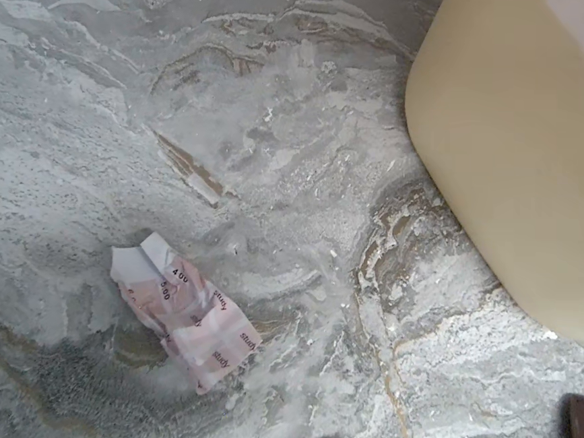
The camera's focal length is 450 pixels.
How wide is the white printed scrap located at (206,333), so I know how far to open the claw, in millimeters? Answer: 32
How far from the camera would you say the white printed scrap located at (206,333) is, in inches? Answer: 7.9
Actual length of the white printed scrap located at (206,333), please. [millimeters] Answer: 70
